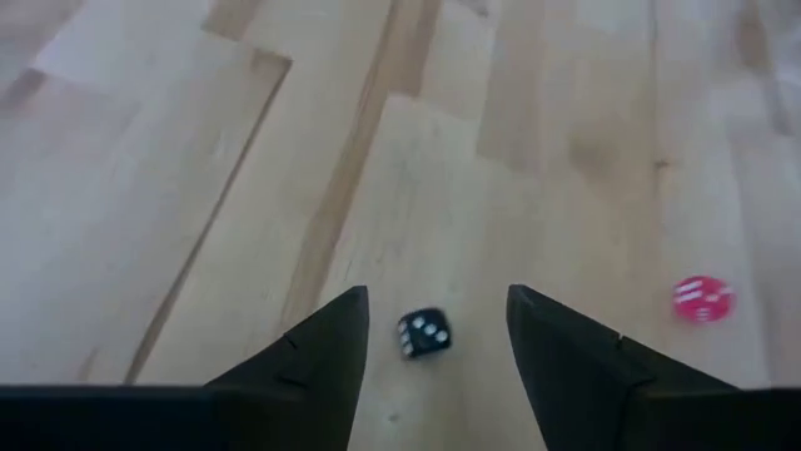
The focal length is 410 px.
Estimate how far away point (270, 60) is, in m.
0.17
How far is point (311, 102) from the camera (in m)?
0.17
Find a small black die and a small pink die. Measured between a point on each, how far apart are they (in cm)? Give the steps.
Small black die: at (424, 333), depth ≈ 13.1 cm
Small pink die: at (698, 298), depth ≈ 16.0 cm
Offset across the image ≈ 11.1 cm
Depth offset = 16.0 − 13.1 = 2.9 cm
Straight-line distance = √(offset across the image² + depth offset²) = √(11.1² + 2.9²) = 11.5 cm
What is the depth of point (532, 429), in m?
0.14
